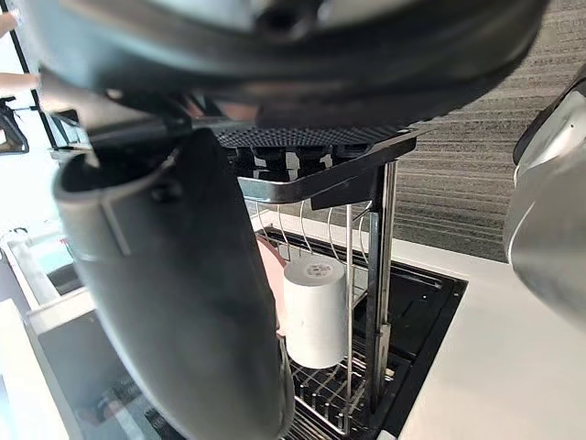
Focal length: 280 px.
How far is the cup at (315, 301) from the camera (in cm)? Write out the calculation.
Physical span ≈ 13.5 cm
Endpoints: (315, 254), (317, 368)
Span in pixels = √((317 − 315)² + (368 − 254)²) = 114 px
Depth = focal length × physical span / span in pixels = 280 × 13.5 / 114 = 33.2 cm
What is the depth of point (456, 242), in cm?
73.7
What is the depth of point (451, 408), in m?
0.342
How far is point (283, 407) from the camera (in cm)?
7.8
